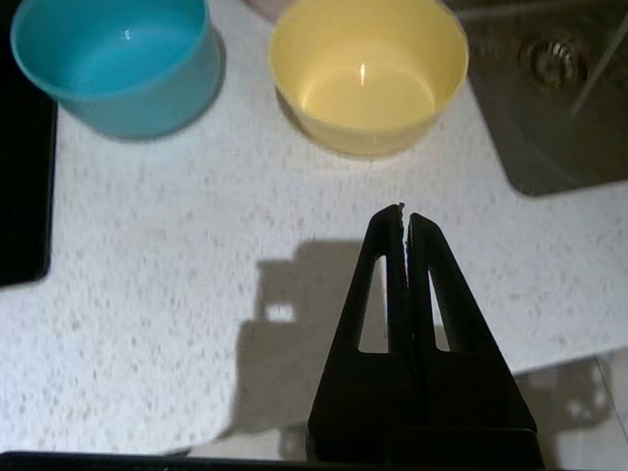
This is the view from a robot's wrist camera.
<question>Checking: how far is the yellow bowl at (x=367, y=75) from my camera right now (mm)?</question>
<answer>It's about 326 millimetres away.</answer>
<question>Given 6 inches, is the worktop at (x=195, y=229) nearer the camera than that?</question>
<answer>no</answer>
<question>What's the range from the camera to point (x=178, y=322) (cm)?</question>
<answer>26.7 centimetres, roughly.</answer>
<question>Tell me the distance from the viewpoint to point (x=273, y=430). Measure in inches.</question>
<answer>That's 9.5 inches.</answer>
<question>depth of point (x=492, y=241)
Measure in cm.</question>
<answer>Roughly 26.9 centimetres.</answer>
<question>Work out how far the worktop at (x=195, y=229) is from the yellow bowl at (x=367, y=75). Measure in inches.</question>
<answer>approx 6.6 inches</answer>
